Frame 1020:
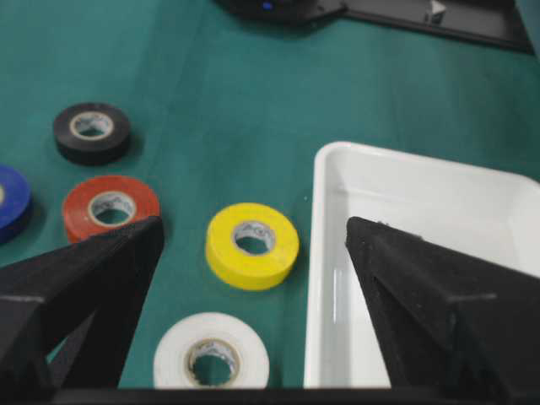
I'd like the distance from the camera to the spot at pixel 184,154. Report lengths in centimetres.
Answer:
Approximately 49.9 centimeters.
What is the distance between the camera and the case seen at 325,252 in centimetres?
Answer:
Approximately 41.4 centimeters.
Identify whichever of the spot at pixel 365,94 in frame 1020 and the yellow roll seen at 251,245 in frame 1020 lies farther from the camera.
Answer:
The spot at pixel 365,94 in frame 1020.
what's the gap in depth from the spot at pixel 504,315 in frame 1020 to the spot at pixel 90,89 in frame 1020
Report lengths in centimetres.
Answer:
Approximately 45.3 centimeters.
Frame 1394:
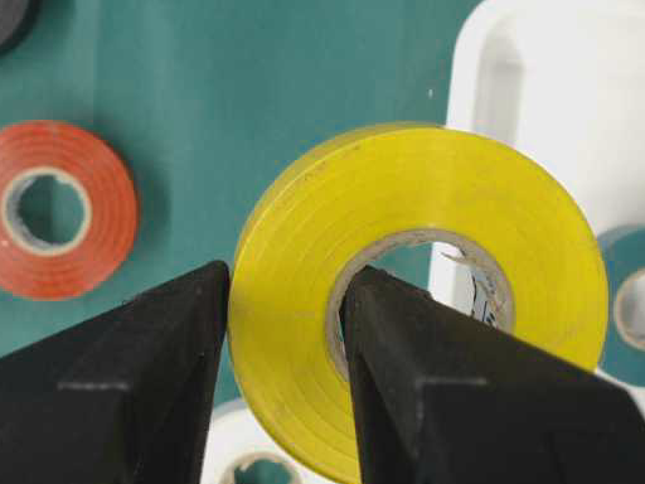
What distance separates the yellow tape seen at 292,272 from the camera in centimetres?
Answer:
Approximately 14.5 centimeters.
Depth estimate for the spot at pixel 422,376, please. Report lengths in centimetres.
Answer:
Approximately 9.1 centimeters.
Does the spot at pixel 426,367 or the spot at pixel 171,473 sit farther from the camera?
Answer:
The spot at pixel 171,473.
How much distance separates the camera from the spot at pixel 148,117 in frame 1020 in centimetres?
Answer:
Approximately 52.2 centimeters.
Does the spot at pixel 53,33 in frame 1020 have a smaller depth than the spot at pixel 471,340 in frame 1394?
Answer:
No.
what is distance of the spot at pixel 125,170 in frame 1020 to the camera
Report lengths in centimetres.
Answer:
Approximately 47.4 centimeters.
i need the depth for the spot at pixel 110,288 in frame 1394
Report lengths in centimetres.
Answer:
Approximately 35.0 centimeters.
